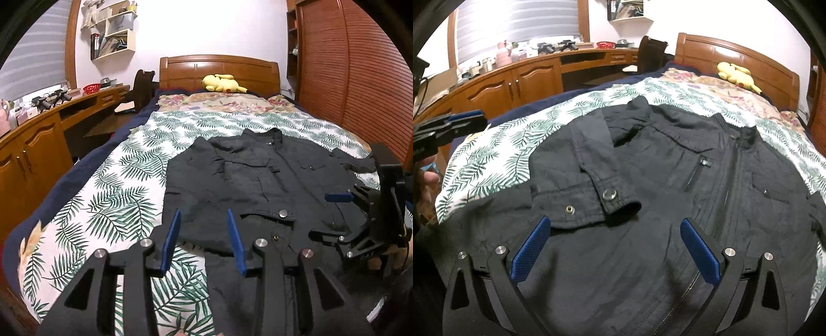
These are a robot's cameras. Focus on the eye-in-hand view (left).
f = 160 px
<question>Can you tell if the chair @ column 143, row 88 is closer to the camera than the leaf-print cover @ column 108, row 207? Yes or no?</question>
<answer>No</answer>
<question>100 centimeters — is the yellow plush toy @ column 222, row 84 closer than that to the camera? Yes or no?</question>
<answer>No</answer>
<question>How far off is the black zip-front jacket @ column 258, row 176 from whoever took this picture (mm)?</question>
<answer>Around 373 millimeters</answer>
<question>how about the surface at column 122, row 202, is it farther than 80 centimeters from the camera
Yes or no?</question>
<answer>No</answer>
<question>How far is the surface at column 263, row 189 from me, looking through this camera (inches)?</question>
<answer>Around 13.2 inches</answer>
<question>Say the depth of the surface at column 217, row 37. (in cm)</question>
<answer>Around 140.4 centimeters</answer>
